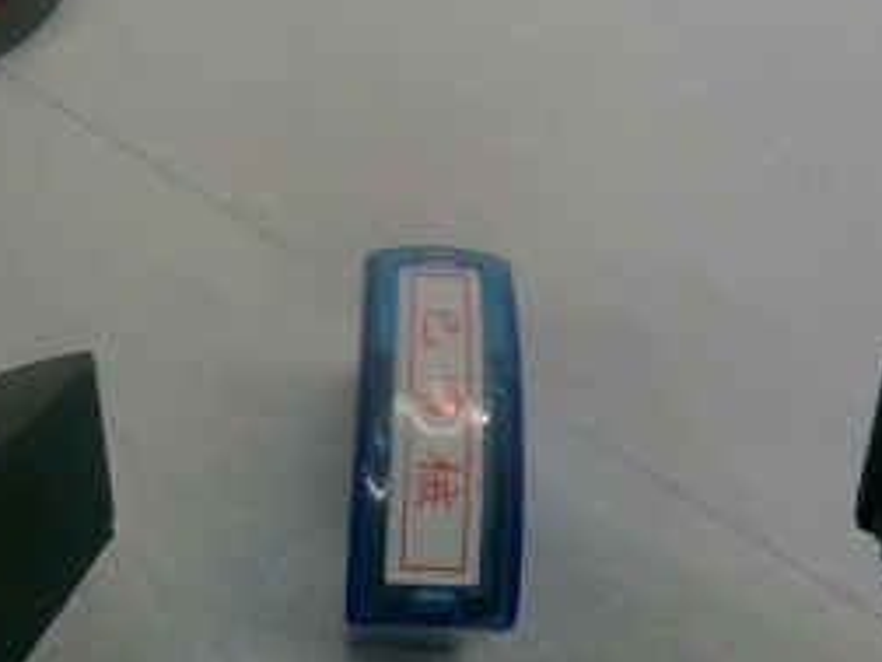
Q1. How wide do my fingers need to spread to hold the small white paper slip at (435, 499)?
A1. 0.01 m

Q2. wondering how long the small white paper slip at (435, 499) is
A2. 0.04 m

Q3. What's the z-distance of the small white paper slip at (435, 499) from the camera?
A3. 0.08 m

